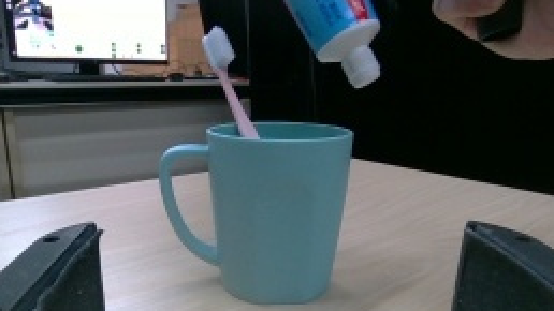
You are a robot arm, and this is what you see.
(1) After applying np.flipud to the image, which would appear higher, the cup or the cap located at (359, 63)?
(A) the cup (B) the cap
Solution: (A) the cup
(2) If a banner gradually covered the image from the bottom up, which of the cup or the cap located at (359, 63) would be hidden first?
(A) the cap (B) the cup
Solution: (B) the cup
